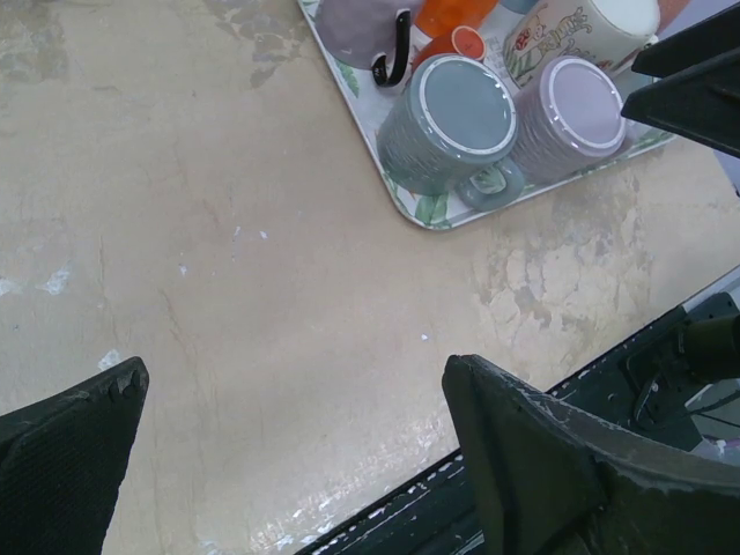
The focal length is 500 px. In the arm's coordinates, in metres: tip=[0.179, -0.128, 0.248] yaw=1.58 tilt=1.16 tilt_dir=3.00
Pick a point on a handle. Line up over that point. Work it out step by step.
Handle: at (384, 80)
Spot straight below the gripper: (213, 407)
Error right in the image ≈ 0.135 m
Error up in the image ≈ 0.303 m
Image right, in the arm's axes = (cos(yaw), sin(yaw)) = (cos(1.58), sin(1.58)) = (-0.009, 1.000)
Image up, in the arm's axes = (-sin(yaw), cos(yaw)) = (-1.000, -0.009)
Move = error right * image right + error up * image up = 0.135 * (-0.009, 1.000) + 0.303 * (-1.000, -0.009) = (-0.304, 0.132) m
Goal = tip + move = (0.179, -0.128) + (-0.304, 0.132) = (-0.125, 0.004) m
Length of the move = sqrt((-0.304)^2 + 0.132^2) = 0.331 m
Lined up already (within 0.02 m)? 0.331 >= 0.02, so no
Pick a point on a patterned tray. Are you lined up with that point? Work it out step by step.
Patterned tray: at (438, 213)
Spot straight below the gripper: (213, 407)
Error right in the image ≈ 0.196 m
Error up in the image ≈ 0.182 m
Image right, in the arm's axes = (cos(yaw), sin(yaw)) = (cos(1.58), sin(1.58)) = (-0.009, 1.000)
Image up, in the arm's axes = (-sin(yaw), cos(yaw)) = (-1.000, -0.009)
Move = error right * image right + error up * image up = 0.196 * (-0.009, 1.000) + 0.182 * (-1.000, -0.009) = (-0.184, 0.194) m
Goal = tip + move = (0.179, -0.128) + (-0.184, 0.194) = (-0.005, 0.066) m
Length of the move = sqrt((-0.184)^2 + 0.194^2) = 0.267 m
Lined up (within 0.02 m)? 0.267 >= 0.02, so no
